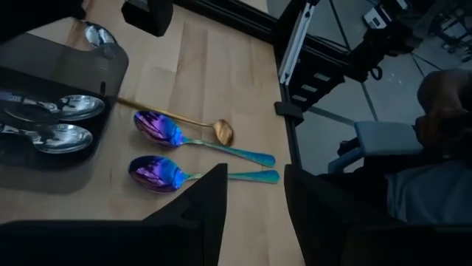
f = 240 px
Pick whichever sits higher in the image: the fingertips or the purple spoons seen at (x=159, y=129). The purple spoons seen at (x=159, y=129) is higher in the image.
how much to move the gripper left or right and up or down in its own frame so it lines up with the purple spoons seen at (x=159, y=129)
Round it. Move the gripper 10 centimetres to the left and 3 centimetres down.
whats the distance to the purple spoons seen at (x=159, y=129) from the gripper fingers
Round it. It measures 19 centimetres.
